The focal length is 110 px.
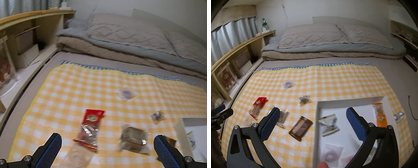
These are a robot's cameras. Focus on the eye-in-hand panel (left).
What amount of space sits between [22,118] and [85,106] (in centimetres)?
20.8

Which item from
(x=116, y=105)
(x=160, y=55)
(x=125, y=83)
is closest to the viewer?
(x=116, y=105)

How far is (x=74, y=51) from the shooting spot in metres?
0.711

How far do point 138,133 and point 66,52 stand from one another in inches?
25.84

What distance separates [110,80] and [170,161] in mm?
440

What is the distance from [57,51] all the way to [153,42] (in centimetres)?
70.4

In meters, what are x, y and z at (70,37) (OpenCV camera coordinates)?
(-0.215, -0.314, 0.673)

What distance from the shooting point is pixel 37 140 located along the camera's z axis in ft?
0.722

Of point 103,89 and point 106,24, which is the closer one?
point 103,89

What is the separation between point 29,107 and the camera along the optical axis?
0.291m

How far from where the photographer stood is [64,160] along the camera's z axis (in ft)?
0.656

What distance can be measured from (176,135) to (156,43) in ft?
2.313

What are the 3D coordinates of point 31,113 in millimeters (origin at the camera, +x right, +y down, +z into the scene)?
(-215, 77, 277)

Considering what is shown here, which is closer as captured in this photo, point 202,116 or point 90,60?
point 202,116

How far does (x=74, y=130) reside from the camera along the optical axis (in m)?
0.275

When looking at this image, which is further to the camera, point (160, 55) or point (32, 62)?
point (160, 55)

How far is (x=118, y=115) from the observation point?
34.5 cm

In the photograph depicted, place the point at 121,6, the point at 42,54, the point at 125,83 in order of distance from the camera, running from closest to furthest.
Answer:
the point at 125,83
the point at 42,54
the point at 121,6

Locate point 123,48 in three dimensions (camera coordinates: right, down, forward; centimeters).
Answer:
(12.8, -23.6, 71.2)

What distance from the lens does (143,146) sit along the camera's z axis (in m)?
0.238

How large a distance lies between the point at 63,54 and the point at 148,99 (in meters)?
0.573

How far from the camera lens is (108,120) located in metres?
0.327

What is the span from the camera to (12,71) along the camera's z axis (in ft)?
1.209
